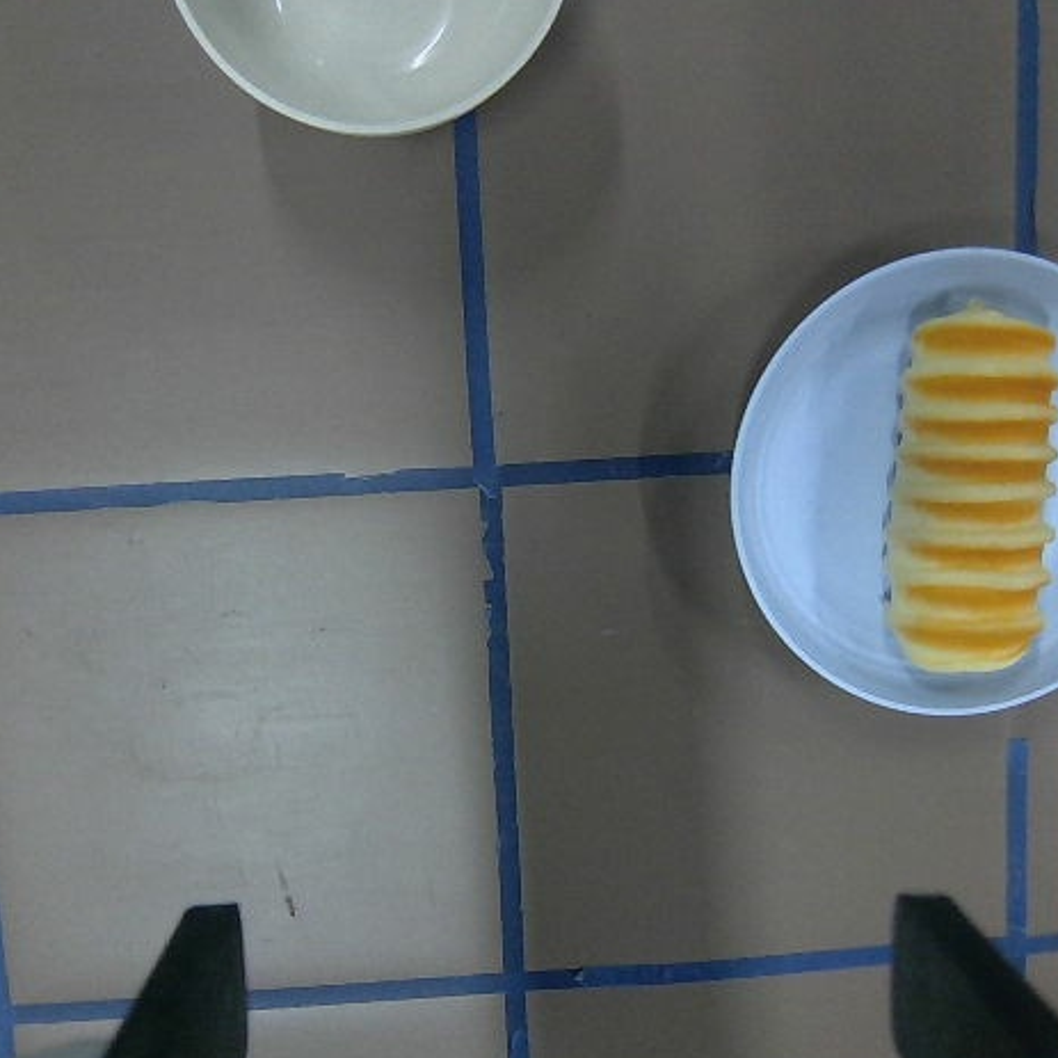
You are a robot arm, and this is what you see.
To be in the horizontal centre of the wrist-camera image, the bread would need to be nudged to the left.
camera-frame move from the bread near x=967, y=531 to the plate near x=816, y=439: 2.3 inches left, 1.6 inches up and 0.9 inches forward
